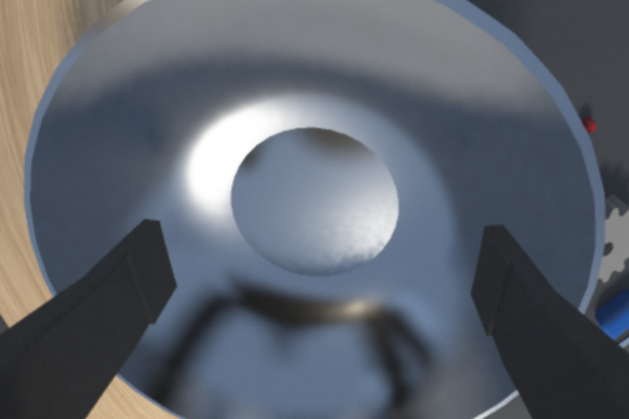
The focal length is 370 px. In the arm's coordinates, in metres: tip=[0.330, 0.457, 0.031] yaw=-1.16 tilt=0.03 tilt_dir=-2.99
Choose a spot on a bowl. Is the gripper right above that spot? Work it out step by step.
Bowl: at (312, 193)
Spot straight below the gripper: (329, 190)
Offset right in the image ≈ -0.006 m
Offset up in the image ≈ -0.002 m
Image right, in the arm's axes = (cos(yaw), sin(yaw)) = (cos(-1.16), sin(-1.16)) = (0.399, -0.917)
Image up, in the arm's axes = (-sin(yaw), cos(yaw)) = (0.917, 0.399)
Move = offset right × image right + offset up × image up = -0.006 × (0.399, -0.917) + (-0.002) × (0.917, 0.399) = (-0.004, 0.005) m
Goal = tip + move = (0.330, 0.457) + (-0.004, 0.005) = (0.326, 0.462) m
Distance to move = √((-0.004)² + 0.005²) = 0.006 m
Lined up (within 0.02 m)? 0.006 < 0.02, so yes
